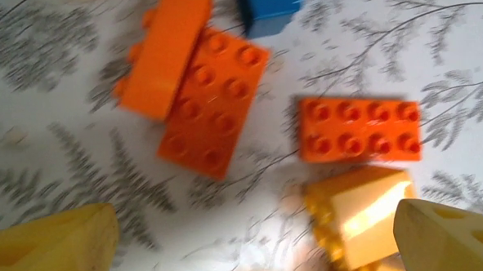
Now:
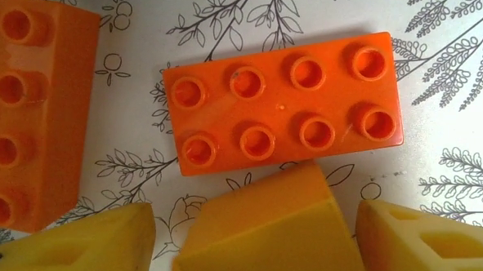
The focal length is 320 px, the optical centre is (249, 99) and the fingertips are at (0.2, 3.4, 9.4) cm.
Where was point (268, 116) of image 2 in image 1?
[359, 133]
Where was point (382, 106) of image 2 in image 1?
[415, 138]
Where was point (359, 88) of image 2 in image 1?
[404, 127]
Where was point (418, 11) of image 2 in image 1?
[426, 95]
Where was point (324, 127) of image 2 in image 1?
[386, 144]
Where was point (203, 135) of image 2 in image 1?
[326, 138]
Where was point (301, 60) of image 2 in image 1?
[380, 107]
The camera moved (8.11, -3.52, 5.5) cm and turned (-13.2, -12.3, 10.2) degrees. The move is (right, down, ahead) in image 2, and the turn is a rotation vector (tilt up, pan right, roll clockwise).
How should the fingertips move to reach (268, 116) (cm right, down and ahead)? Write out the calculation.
Same point in image 1: (359, 133)
Lens distortion: small
With the camera's turn undone = (359, 133) rotated by (13.2, 12.3, -10.2) degrees = (443, 30)
Parallax in x = 443 - 268 = 175 px
Pixels from centre = 443 - 249 = 194 px
Depth = (focal length · move right - pixels from centre · move ahead) / parallax = (320 · 8.11 - 194 · 5.5) / 175 = (2595.2 - 1067) / 175 = 1528.2 / 175 = 8.7 cm
Right of the camera = (x - centre x) · depth / focal length = (268 - 249) · 8.7 / 320 = 0.5 cm
Down from the camera = (y - centre y) · depth / focal length = (116 - 99) · 8.7 / 320 = 0.5 cm
Offset = (right, down, depth) - fingertips = (0.5, 0.5, 8.7) - (0.2, 3.4, 9.4) = (0.3, -2.9, -0.7) cm
Between the fingers? no
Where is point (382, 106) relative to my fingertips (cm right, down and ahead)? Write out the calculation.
Same point in image 1: (415, 138)
Lens distortion: small
With the camera's turn undone = (415, 138) rotated by (13.2, 12.3, -10.2) degrees = (515, 22)
Parallax in x = 515 - 382 = 133 px
Pixels from centre = 515 - 249 = 266 px
Depth = (focal length · move right - pixels from centre · move ahead) / parallax = (320 · 8.11 - 266 · 5.5) / 133 = (2595.2 - 1463) / 133 = 1132.2 / 133 = 8.5 cm
Right of the camera = (x - centre x) · depth / focal length = (382 - 249) · 8.5 / 320 = 3.5 cm
Down from the camera = (y - centre y) · depth / focal length = (106 - 99) · 8.5 / 320 = 0.2 cm
Offset = (right, down, depth) - fingertips = (3.5, 0.2, 8.5) - (0.2, 3.4, 9.4) = (3.3, -3.2, -0.9) cm
Between the fingers? no
